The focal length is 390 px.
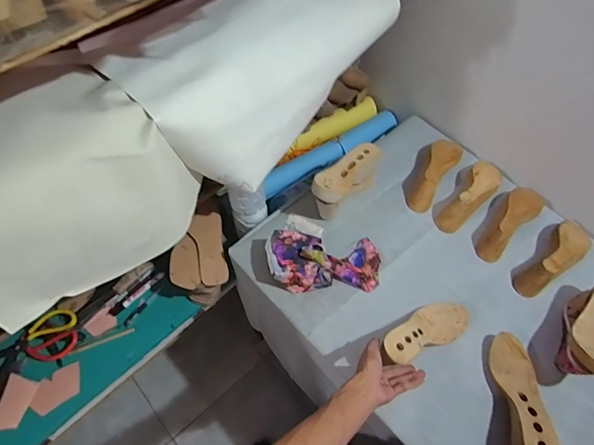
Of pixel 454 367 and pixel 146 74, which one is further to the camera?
pixel 454 367

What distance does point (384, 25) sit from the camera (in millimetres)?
917

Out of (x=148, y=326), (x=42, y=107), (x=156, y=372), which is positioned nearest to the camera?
(x=42, y=107)

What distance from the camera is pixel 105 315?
0.974m

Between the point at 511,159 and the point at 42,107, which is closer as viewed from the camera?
the point at 42,107

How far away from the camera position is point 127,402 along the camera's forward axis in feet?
4.784

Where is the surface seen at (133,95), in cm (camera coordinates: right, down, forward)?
(-25.7, -19.9, 63.0)

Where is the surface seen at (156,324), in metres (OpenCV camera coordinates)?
(-0.342, 0.249, 0.973)

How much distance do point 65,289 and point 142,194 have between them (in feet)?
0.644

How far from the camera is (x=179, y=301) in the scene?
99.8 centimetres

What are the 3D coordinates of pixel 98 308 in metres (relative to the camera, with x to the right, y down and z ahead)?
(-0.482, 0.209, 0.977)

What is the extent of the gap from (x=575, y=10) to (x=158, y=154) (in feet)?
2.630

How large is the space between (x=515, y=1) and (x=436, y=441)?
36.91 inches

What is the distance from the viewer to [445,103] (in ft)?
3.795

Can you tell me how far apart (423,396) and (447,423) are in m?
0.062

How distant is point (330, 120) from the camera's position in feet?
4.439

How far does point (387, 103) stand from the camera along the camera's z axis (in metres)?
1.279

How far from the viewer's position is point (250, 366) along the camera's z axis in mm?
1601

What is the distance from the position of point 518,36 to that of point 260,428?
1523mm

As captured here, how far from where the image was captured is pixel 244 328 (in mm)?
1642

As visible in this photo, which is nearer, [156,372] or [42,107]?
[42,107]

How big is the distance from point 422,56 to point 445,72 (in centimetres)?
8.1

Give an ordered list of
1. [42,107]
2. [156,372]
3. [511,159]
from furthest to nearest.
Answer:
[156,372] > [511,159] > [42,107]
